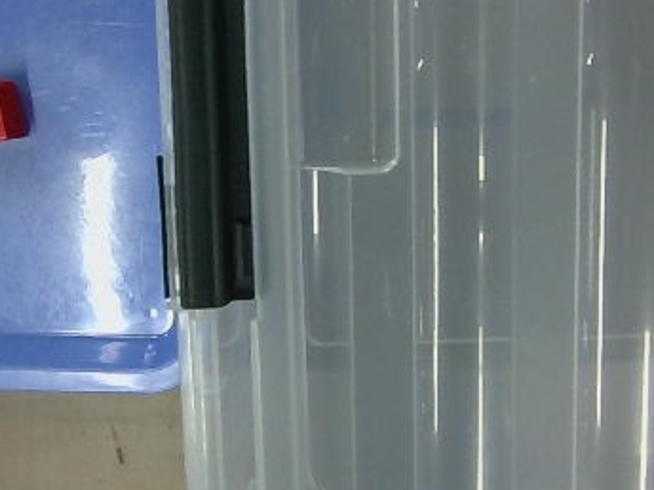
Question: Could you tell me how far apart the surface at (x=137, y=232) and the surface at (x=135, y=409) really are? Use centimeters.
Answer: approximately 10.3 centimeters

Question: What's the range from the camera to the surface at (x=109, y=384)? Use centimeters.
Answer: approximately 48.3 centimeters

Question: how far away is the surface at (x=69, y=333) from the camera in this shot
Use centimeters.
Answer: approximately 50.0 centimeters

